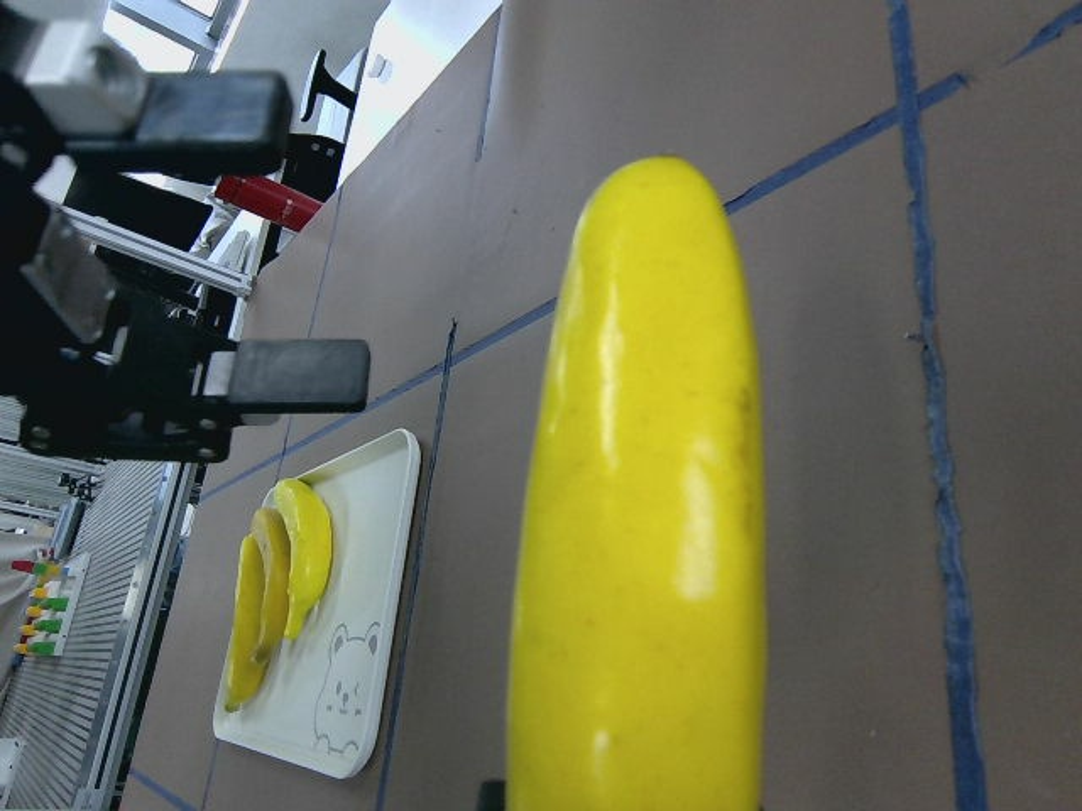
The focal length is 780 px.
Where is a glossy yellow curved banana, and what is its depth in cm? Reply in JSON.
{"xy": [267, 527], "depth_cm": 79.5}
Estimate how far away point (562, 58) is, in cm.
64.3
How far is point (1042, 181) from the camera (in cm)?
28.3
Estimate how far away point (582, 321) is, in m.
0.138
